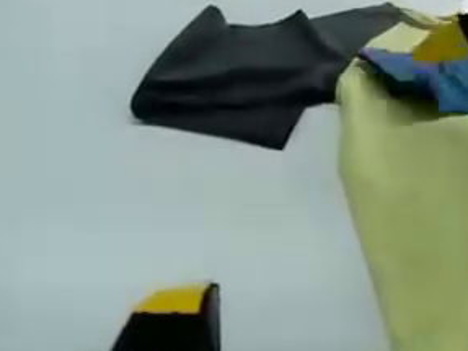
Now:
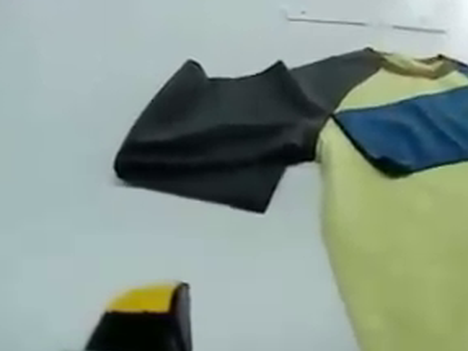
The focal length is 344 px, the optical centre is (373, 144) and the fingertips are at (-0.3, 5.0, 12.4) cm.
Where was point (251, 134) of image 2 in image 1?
[271, 76]
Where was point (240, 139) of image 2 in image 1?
[259, 81]
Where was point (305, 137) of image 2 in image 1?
[325, 81]
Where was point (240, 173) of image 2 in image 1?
[259, 112]
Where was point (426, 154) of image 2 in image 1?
[445, 102]
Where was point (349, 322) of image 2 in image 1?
[366, 262]
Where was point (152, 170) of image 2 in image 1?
[170, 109]
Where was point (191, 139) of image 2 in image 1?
[210, 80]
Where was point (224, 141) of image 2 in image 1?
[243, 82]
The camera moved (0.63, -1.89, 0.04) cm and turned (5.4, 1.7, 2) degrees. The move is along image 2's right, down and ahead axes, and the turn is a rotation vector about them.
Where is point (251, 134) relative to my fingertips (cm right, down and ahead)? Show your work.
In image 1: (271, 76)
Lens distortion: too large to triangulate
Depth ≈ 27.1 cm
Right of the camera ≈ -10.0 cm
Down from the camera ≈ -0.8 cm
Offset = (right, down, depth) − fingertips = (-10.0, -0.8, 27.1) − (-0.3, 5.0, 12.4) = (-9.7, -5.8, 14.7) cm
Between the fingers? no
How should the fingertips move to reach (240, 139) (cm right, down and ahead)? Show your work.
In image 1: (259, 81)
Lens distortion: too large to triangulate
Depth ≈ 26.4 cm
Right of the camera ≈ -10.8 cm
Down from the camera ≈ -0.4 cm
Offset = (right, down, depth) − fingertips = (-10.8, -0.4, 26.4) − (-0.3, 5.0, 12.4) = (-10.5, -5.4, 14.0) cm
Between the fingers? no
